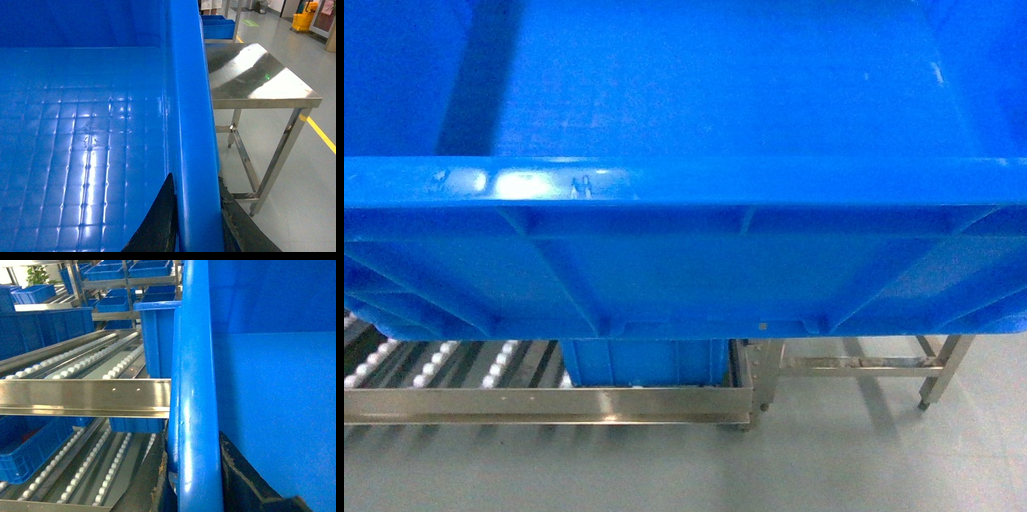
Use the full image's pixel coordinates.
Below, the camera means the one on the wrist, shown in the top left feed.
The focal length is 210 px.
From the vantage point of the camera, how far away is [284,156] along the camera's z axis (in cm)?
87.5

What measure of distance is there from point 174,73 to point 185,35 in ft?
0.068

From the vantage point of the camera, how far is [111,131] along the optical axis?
0.834 ft

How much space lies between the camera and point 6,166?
9.14 inches

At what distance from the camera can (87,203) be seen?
22.1cm

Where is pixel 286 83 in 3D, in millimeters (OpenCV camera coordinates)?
(442, -178, 806)

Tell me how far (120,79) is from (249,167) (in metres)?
1.159

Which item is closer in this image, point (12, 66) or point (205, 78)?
point (205, 78)

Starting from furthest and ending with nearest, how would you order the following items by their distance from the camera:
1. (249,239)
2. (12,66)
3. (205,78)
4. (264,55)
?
(264,55), (12,66), (205,78), (249,239)

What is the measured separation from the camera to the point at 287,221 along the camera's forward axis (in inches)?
50.74

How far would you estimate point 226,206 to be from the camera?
77mm

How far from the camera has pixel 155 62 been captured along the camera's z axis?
28.5 centimetres

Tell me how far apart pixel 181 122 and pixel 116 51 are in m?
0.242

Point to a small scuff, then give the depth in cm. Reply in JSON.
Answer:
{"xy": [89, 134], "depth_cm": 25.3}

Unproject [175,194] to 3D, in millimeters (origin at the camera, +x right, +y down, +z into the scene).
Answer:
(2, 25, 82)

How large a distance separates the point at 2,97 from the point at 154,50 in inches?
7.96

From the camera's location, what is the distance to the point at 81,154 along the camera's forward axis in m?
0.244

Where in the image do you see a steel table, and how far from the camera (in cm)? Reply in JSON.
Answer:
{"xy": [257, 79], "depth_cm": 83.8}
